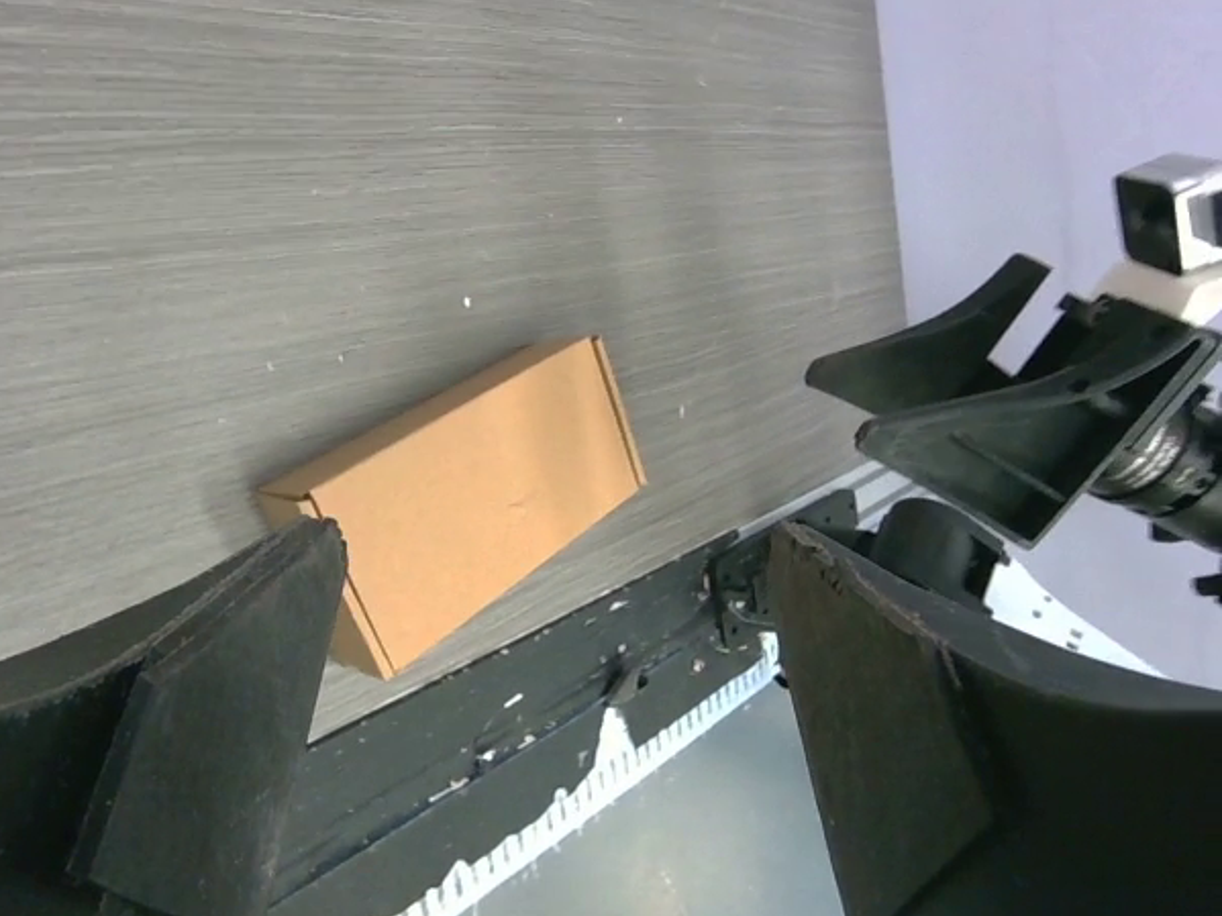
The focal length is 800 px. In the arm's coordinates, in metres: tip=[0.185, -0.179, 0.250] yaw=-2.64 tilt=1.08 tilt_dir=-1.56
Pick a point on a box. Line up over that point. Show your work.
Box: pixel (453, 498)
Spot straight below the gripper: (167, 484)
Offset right in the image ≈ 0.108 m
Offset up in the image ≈ -0.008 m
Image right, in the arm's axes = (cos(yaw), sin(yaw)) = (cos(-2.64), sin(-2.64)) = (-0.877, -0.481)
Image up, in the arm's axes = (-sin(yaw), cos(yaw)) = (0.481, -0.877)
Move = offset right × image right + offset up × image up = 0.108 × (-0.877, -0.481) + (-0.008) × (0.481, -0.877) = (-0.099, -0.045) m
Goal = tip + move = (0.185, -0.179) + (-0.099, -0.045) = (0.086, -0.224) m
Distance to move = √((-0.099)² + (-0.045)²) = 0.109 m
Lined up before the move (within 0.02 m)? 0.109 ≥ 0.02, so no
